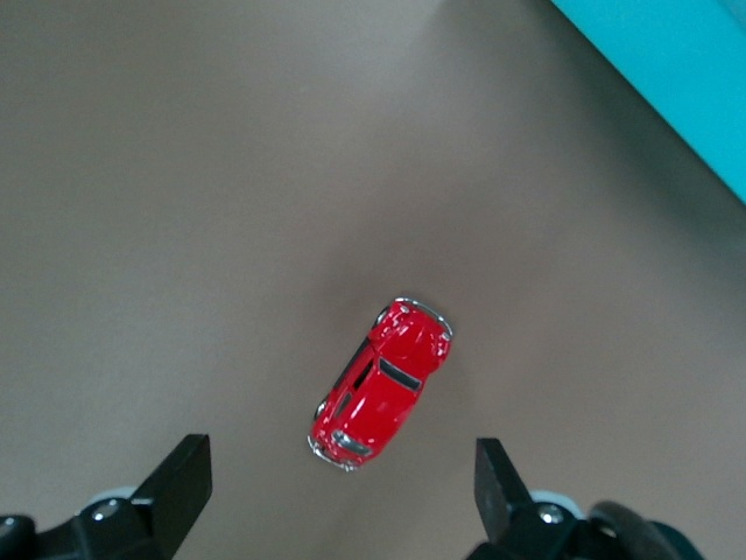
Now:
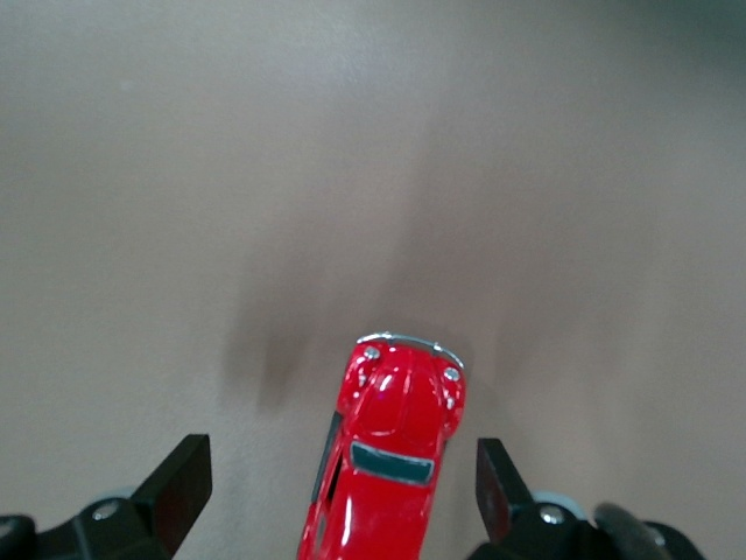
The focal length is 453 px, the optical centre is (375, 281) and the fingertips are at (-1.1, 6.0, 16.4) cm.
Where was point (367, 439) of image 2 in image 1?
[389, 357]
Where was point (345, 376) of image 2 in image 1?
[379, 318]
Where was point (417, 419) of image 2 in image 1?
[419, 356]
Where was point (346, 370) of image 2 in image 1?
[381, 315]
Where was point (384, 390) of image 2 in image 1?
[402, 334]
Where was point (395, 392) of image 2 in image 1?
[411, 337]
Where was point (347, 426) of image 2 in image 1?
[378, 347]
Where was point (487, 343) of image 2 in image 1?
[467, 324]
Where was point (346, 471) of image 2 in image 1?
[374, 372]
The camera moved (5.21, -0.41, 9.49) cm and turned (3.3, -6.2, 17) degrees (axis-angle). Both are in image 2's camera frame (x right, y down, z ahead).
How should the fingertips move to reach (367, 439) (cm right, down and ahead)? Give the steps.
Same point in image 1: (389, 357)
Lens distortion: small
Corrected for the turn = (389, 357) rotated by (-3.3, 6.2, -17) degrees = (464, 370)
Parallax in x = 464 − 367 = 97 px
Pixels from centre = 464 − 375 = 89 px
Depth = (focal length × move right − pixels from centre × move ahead) / parallax = (453 × 5.21 − 89 × 9.49) / 97 = (2360.13 − 844.61) / 97 = 1515.52 / 97 = 15.6 cm
Right of the camera = (x − centre x) × depth / focal length = (367 − 375) × 15.6 / 453 = -0.3 cm
Down from the camera = (y − centre y) × depth / focal length = (439 − 281) × 15.6 / 453 = 5.4 cm
Offset = (right, down, depth) − fingertips = (-0.3, 5.4, 15.6) − (-1.1, 6.0, 16.4) = (0.8, -0.6, -0.8) cm
Would closing now pinch that exact spot? yes
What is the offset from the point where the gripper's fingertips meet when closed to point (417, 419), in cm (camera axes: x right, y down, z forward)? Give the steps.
Same point in image 1: (419, 356)
Lens distortion: small
Corrected for the turn = (419, 356) rotated by (-3.3, 6.2, -17) degrees = (494, 360)
Parallax in x = 494 − 417 = 77 px
Pixels from centre = 494 − 375 = 119 px
Depth = (focal length × move right − pixels from centre × move ahead) / parallax = (453 × 5.21 − 119 × 9.49) / 77 = (2360.13 − 1129.31) / 77 = 1230.82 / 77 = 16.0 cm
Right of the camera = (x − centre x) × depth / focal length = (417 − 375) × 16.0 / 453 = 1.5 cm
Down from the camera = (y − centre y) × depth / focal length = (419 − 281) × 16.0 / 453 = 4.9 cm
Offset = (right, down, depth) − fingertips = (1.5, 4.9, 16.0) − (-1.1, 6.0, 16.4) = (2.6, -1.1, -0.4) cm
Would closing now pinch that exact spot? maybe
